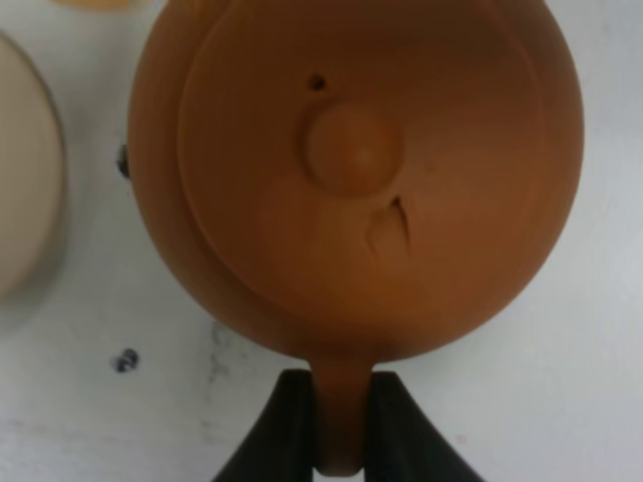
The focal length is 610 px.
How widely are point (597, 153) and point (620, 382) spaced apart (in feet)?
0.227

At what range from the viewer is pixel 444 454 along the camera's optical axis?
89 millimetres

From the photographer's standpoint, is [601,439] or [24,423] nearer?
[601,439]

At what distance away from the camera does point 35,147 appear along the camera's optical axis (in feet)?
0.684

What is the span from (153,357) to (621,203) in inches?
6.32

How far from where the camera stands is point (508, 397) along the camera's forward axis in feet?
0.634

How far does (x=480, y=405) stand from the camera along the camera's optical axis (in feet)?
0.641

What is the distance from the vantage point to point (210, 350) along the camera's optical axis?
8.34 inches

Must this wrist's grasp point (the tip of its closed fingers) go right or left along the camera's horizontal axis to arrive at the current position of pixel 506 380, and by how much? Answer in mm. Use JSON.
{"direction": "right", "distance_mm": 53}

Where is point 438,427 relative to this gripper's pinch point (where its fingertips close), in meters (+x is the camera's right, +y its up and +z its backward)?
(0.033, -0.029, -0.076)

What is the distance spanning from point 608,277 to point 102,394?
0.175 metres

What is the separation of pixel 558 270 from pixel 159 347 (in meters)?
0.135

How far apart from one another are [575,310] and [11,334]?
195 millimetres

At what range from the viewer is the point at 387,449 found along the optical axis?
92 millimetres

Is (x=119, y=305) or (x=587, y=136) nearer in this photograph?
(x=587, y=136)

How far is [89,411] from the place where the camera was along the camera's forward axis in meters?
0.224

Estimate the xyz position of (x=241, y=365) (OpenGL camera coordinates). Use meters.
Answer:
(-0.029, -0.041, -0.210)

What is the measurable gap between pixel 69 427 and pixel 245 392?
7.0cm

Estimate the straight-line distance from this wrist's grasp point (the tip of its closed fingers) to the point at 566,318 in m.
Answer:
0.094

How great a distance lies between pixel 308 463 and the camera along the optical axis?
0.102 metres

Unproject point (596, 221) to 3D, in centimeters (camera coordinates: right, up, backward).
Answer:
(8.0, 0.7, -18.2)

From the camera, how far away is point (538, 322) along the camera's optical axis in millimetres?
189

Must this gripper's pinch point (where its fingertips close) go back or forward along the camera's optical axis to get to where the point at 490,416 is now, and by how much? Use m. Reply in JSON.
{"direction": "forward", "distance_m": 0.071}

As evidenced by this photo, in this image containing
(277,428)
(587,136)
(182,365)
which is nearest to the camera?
(277,428)

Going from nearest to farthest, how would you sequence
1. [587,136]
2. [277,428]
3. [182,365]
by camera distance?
[277,428]
[587,136]
[182,365]

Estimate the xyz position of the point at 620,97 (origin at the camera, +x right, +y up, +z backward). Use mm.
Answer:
(85, 43, -177)
